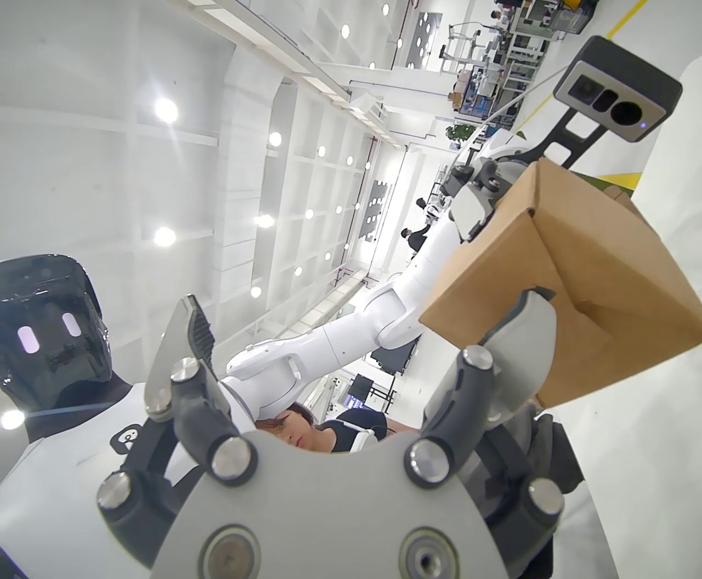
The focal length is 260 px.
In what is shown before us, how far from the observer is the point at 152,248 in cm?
338.0

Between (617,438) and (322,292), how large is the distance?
6.330 m

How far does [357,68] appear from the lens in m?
4.026

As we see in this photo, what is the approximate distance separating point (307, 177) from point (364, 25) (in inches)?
111.00

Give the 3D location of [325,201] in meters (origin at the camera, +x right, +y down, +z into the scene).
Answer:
(-0.505, -1.557, 5.622)

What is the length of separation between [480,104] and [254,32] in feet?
9.643

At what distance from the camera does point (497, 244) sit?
0.340 feet

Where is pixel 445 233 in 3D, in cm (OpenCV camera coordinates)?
(13.5, -5.7, 36.6)

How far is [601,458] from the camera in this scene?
0.291 metres

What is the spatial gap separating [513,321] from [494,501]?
5.3 cm

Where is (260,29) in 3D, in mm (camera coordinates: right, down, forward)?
(-1061, -2900, 2926)

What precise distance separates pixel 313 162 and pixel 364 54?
214.5 centimetres

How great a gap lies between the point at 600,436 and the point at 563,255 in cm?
39.6

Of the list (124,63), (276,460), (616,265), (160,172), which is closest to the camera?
(276,460)

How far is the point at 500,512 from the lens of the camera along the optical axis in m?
0.063

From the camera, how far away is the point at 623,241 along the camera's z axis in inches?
3.86

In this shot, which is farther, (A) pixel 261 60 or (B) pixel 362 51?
(B) pixel 362 51

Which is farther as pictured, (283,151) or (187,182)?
(283,151)

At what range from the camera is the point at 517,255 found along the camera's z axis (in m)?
0.101

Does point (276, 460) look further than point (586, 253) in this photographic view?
No

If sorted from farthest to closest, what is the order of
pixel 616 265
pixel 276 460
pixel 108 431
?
pixel 108 431 → pixel 616 265 → pixel 276 460

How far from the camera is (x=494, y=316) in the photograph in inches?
4.87

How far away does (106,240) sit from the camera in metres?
2.907
